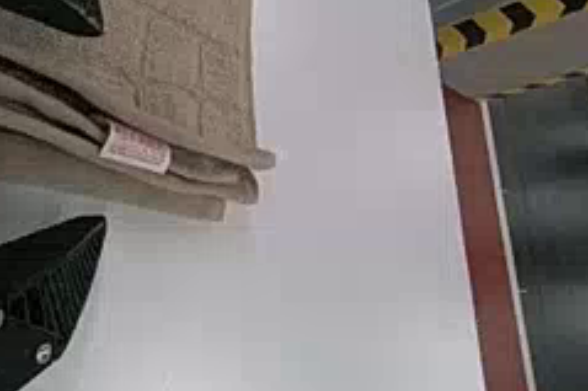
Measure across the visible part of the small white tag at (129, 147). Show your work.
Real size ≈ 2.7 cm
Endpoints: (107, 139), (167, 161)
Size in pixels = √((167 - 107)² + (161 - 139)²) = 64 px
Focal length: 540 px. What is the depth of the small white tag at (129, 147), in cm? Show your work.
Distance = focal length × real size / size in pixels = 540 × 2.7 / 64 = 22.8 cm
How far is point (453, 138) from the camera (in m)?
2.649
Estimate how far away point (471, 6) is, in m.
2.125
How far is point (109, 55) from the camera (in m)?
0.226
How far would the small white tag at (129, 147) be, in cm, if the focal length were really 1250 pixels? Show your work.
Distance = focal length × real size / size in pixels = 1250 × 2.7 / 64 = 52.7 cm
